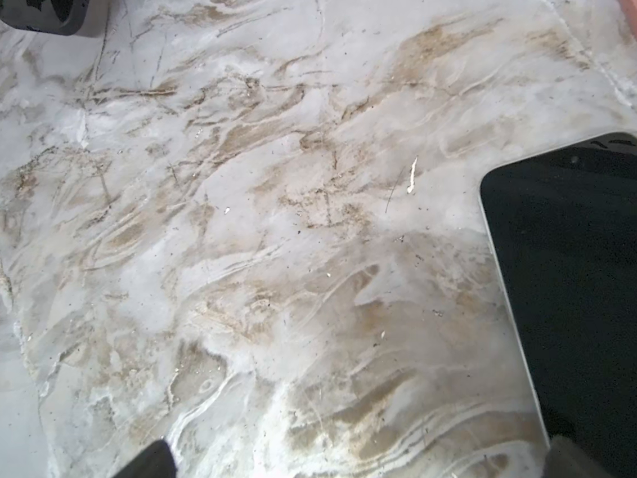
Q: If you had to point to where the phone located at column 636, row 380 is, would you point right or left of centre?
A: right
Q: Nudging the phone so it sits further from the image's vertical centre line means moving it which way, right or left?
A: right
